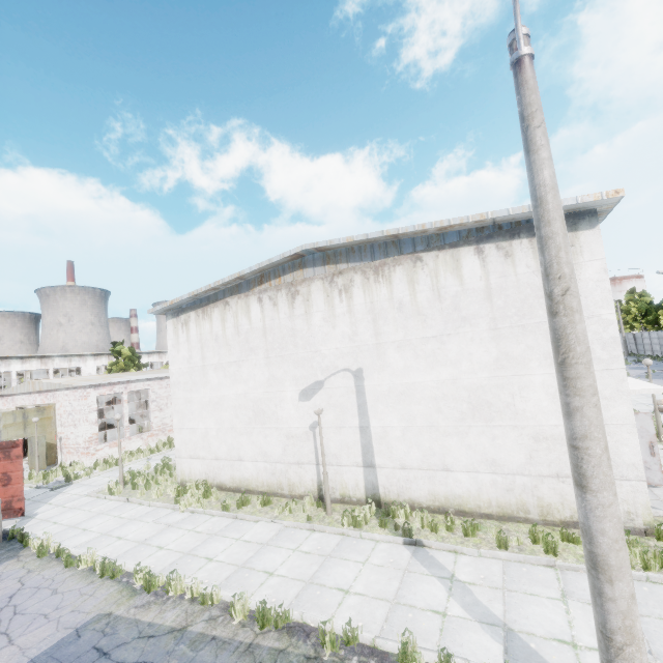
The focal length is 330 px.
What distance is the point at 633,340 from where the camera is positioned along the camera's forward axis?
176ft

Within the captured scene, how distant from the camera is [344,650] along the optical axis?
224 inches

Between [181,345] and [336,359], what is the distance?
25.7ft

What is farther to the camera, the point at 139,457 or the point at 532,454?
the point at 139,457

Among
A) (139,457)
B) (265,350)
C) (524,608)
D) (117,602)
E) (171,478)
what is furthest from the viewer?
(139,457)

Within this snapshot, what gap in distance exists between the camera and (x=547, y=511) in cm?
868

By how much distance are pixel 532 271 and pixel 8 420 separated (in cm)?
2856

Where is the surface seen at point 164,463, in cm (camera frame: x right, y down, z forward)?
(-915, 722, 1812)

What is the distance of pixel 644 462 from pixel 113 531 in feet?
56.3

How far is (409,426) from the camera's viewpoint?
34.0 ft

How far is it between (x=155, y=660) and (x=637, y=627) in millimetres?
7337

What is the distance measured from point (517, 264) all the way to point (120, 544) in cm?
1440

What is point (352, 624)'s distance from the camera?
20.4ft

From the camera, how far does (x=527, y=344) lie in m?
8.97

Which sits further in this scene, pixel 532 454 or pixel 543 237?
pixel 532 454

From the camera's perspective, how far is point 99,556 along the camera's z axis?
9367mm

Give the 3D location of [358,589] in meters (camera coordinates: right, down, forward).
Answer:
(0.59, 5.52, 7.09)

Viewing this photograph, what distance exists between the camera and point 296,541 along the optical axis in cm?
930

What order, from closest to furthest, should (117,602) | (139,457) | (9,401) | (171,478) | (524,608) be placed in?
(524,608) < (117,602) < (171,478) < (139,457) < (9,401)

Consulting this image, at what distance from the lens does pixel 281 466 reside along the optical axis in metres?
12.5

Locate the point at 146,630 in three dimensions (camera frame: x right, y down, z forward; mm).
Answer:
(-3696, 5973, 6625)

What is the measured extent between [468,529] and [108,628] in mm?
8368

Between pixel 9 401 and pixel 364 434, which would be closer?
pixel 364 434
